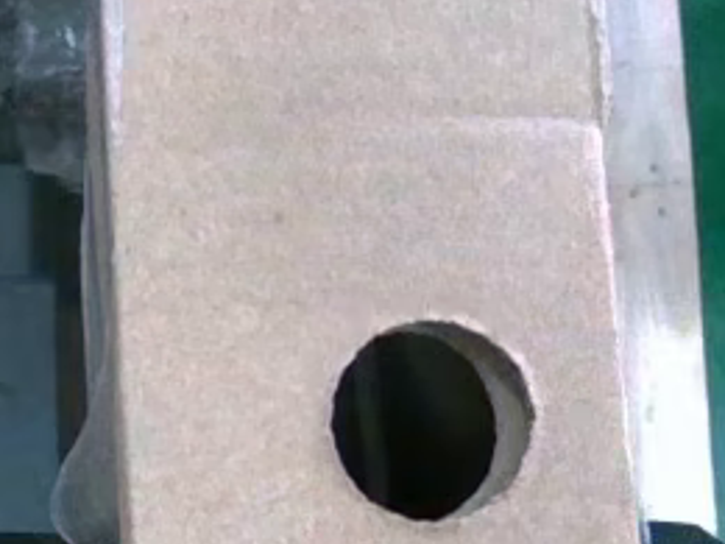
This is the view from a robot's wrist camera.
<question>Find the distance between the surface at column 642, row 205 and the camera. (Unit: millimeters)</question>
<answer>1126 mm</answer>
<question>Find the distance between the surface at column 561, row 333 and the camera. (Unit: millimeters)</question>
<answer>118 mm</answer>
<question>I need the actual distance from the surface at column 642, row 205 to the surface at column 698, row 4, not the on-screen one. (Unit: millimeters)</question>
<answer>204 mm</answer>
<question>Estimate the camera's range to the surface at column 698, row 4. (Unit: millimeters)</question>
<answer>1186 mm</answer>
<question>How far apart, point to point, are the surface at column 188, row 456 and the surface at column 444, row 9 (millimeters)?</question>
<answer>49 mm</answer>
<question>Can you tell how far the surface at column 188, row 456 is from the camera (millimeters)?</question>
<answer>107 mm</answer>
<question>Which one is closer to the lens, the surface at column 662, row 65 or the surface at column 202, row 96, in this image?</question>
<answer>The surface at column 202, row 96</answer>
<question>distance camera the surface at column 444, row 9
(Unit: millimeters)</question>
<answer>121 mm</answer>
